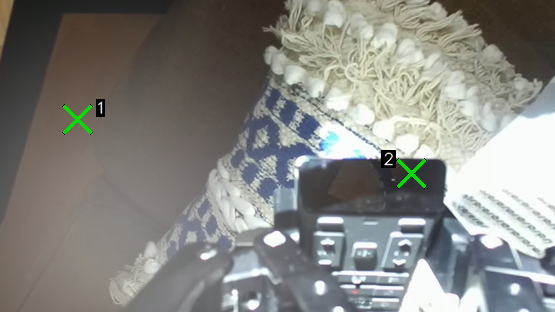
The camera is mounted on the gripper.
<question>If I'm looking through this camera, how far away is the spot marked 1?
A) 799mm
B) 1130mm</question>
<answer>B</answer>
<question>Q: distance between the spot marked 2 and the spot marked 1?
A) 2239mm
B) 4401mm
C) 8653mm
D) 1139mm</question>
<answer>D</answer>
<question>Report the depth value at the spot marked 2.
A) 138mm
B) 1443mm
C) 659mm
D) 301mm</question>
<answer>A</answer>
